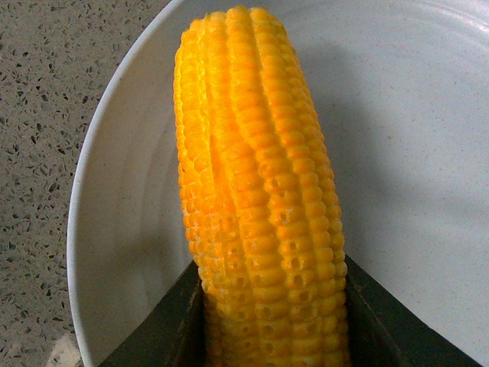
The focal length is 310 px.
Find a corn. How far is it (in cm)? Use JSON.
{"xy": [262, 213], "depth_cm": 7.4}
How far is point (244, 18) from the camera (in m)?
0.09
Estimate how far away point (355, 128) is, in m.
0.12
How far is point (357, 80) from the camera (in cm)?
12.5
